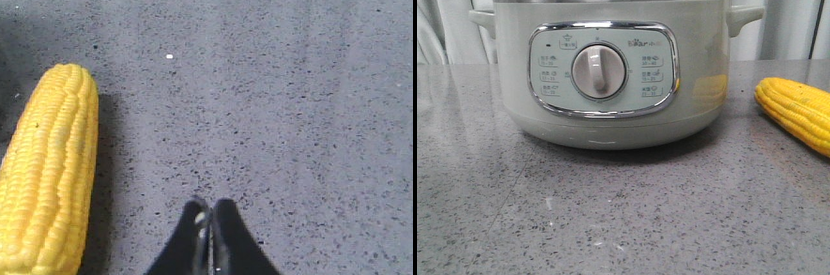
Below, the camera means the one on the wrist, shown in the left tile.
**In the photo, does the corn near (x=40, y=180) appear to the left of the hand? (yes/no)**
Yes

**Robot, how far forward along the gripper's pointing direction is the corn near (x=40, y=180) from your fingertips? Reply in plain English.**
In the pointing direction, the distance still to close between the jaws and the corn near (x=40, y=180) is 10.1 cm.

